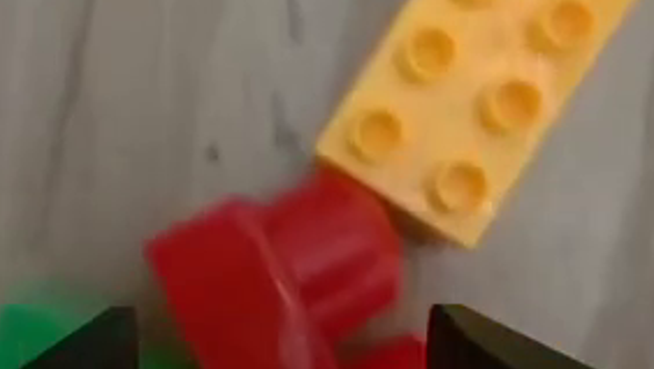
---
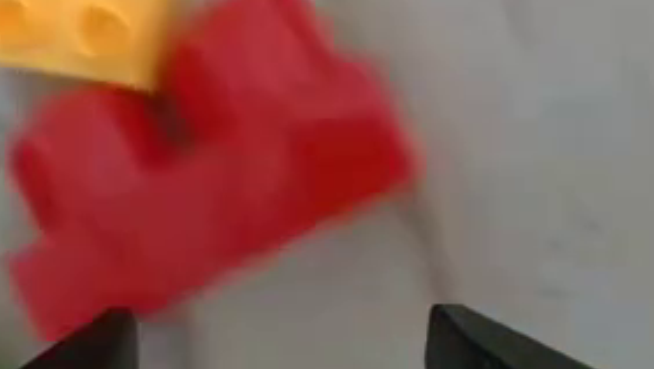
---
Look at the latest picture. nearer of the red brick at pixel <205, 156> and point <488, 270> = the red brick at pixel <205, 156>
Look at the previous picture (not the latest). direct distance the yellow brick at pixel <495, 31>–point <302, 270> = 5.1 centimeters
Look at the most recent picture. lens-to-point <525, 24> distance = 13.6 centimeters
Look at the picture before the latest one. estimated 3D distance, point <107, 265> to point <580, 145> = 9.4 centimeters
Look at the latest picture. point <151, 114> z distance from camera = 12.9 centimeters
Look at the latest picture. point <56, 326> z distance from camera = 12.0 centimeters
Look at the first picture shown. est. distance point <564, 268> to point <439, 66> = 4.9 centimeters
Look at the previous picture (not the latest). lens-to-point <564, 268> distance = 15.0 centimeters
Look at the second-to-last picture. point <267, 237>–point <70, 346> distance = 4.0 centimeters
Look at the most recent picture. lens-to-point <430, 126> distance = 13.7 centimeters
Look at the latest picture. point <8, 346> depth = 14.0 centimeters
